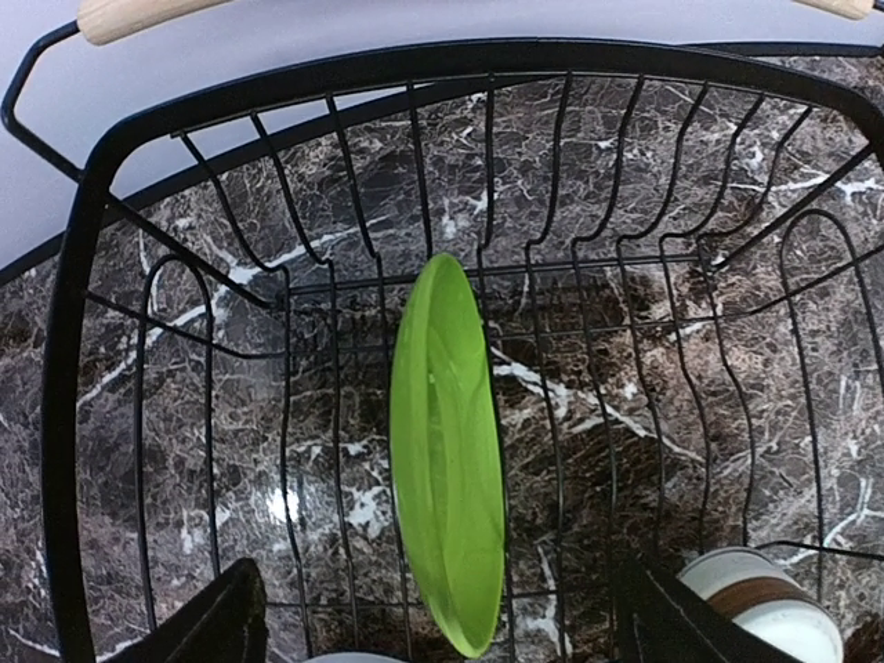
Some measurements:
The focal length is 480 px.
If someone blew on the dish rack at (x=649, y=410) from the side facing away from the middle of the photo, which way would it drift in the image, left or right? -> Left
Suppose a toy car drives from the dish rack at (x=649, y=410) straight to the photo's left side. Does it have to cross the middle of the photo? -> Yes
